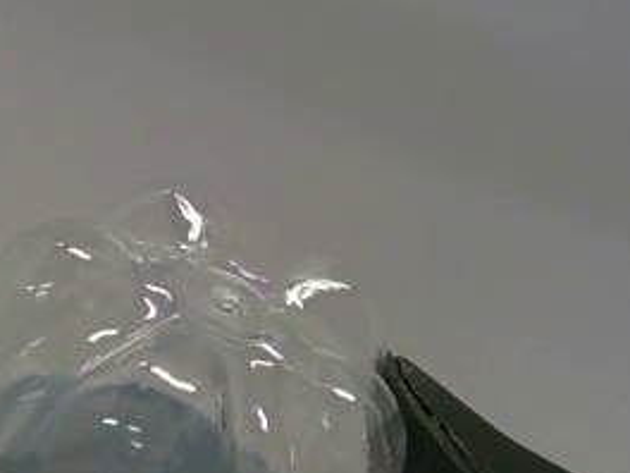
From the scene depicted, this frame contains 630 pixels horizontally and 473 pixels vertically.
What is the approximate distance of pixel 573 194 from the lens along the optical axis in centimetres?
48.4

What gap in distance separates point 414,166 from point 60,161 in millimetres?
197

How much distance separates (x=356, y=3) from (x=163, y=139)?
0.414 feet

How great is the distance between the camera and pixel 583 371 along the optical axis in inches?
20.25

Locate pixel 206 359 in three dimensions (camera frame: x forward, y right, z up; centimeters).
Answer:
(12.7, -1.5, -1.7)

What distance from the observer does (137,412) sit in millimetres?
121

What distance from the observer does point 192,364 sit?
126 millimetres

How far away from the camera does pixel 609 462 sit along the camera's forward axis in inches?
20.85

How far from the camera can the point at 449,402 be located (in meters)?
0.12

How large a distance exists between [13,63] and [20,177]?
0.07 meters

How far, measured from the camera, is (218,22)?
19.04 inches

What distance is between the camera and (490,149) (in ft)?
1.59

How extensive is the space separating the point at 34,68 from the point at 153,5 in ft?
0.26

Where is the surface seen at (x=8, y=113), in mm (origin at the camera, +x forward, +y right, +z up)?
(519, -175, 70)

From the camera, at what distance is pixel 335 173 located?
500mm

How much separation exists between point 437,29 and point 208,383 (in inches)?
14.65

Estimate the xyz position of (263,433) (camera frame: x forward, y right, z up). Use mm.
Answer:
(123, -7, -26)

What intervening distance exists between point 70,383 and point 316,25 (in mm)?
377
